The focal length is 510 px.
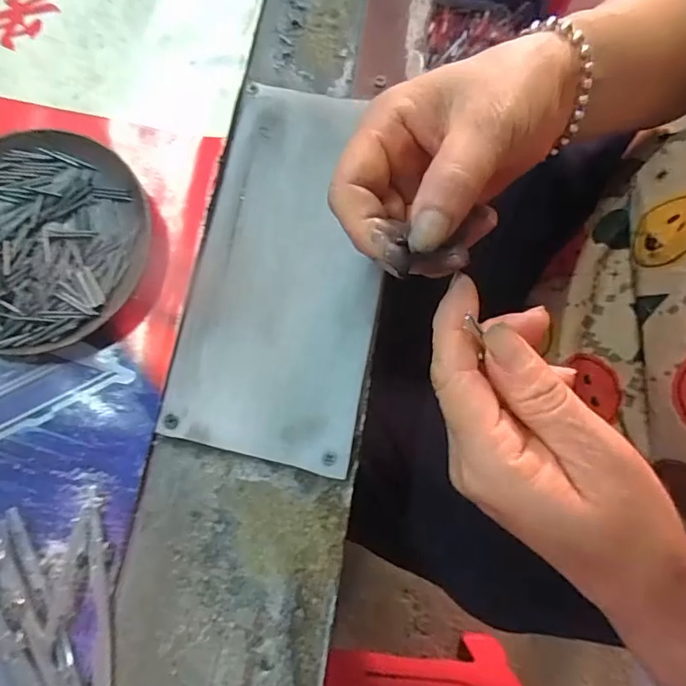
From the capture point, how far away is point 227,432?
24.0 cm

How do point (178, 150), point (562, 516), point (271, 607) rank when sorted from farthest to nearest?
point (178, 150)
point (271, 607)
point (562, 516)

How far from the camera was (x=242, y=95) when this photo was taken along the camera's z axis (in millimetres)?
272

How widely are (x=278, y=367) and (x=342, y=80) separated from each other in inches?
6.79

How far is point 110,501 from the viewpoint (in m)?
0.236

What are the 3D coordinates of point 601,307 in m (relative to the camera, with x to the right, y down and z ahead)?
(0.158, -0.024, 0.332)

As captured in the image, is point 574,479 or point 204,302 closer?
point 574,479

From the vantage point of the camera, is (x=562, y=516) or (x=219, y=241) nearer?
(x=562, y=516)

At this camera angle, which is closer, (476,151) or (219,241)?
(476,151)

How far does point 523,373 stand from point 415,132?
0.106 metres

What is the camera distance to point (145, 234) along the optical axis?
0.249 meters

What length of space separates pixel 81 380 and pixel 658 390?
0.948 feet

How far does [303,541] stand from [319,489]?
25mm

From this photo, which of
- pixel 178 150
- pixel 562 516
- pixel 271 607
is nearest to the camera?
pixel 562 516

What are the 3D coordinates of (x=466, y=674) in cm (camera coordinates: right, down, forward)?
(16.8, 46.5, 76.5)

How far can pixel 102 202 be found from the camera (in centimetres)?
25.0

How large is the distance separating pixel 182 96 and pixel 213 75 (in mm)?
22

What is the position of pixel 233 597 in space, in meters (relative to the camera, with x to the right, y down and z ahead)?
(-0.052, 0.119, 0.240)

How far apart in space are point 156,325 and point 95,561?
113 mm

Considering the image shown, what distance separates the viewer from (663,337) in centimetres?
27.0

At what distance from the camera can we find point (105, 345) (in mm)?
248

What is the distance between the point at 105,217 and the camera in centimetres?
25.0

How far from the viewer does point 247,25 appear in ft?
0.924
